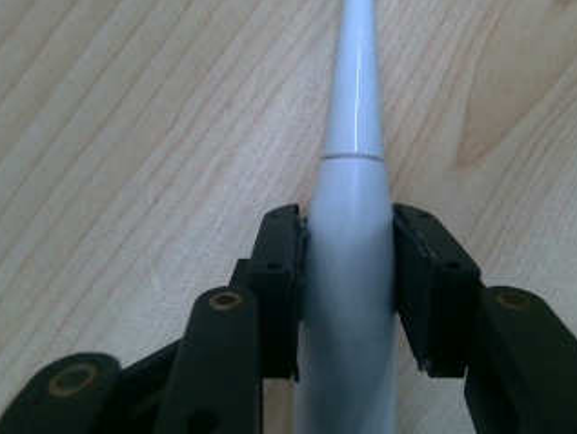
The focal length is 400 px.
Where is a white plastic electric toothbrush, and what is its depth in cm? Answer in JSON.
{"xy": [348, 270], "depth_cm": 8.5}
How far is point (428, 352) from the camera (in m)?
0.07
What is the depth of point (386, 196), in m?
0.09
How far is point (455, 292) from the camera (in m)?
0.07
